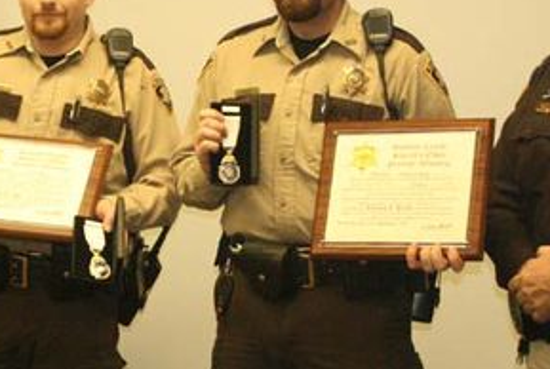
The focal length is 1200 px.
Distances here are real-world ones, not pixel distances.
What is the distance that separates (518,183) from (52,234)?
4.02 ft

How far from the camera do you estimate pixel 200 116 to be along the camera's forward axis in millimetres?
3152

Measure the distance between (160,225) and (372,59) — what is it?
770 millimetres

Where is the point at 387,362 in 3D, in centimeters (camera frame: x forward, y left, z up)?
(300, -28, -45)

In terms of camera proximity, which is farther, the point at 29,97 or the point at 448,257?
the point at 29,97

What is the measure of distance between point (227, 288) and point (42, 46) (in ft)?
3.03

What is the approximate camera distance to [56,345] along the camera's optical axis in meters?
3.29

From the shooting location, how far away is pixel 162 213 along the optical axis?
336 cm

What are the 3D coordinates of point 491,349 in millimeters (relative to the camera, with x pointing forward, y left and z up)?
(4083, -733, -558)

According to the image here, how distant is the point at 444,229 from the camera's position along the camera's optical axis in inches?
115

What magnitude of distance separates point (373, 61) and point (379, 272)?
22.1 inches

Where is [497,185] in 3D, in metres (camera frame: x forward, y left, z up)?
(3.17, -0.58, 0.00)

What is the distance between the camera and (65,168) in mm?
3249

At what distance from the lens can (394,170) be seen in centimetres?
300

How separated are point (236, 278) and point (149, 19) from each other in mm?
1528

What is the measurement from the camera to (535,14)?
4.04m

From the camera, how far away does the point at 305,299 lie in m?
3.02

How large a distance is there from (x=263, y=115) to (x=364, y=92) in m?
0.27

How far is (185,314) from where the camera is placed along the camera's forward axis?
14.2ft
